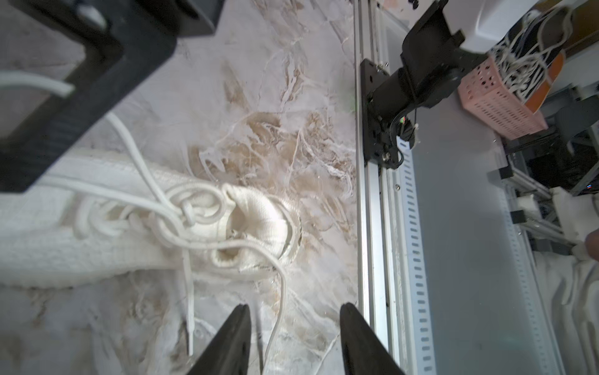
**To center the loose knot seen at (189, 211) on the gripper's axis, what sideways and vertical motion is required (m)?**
Left: 0.064 m; up: 0.022 m.

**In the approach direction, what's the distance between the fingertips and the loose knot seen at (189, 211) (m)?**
About 0.048 m.

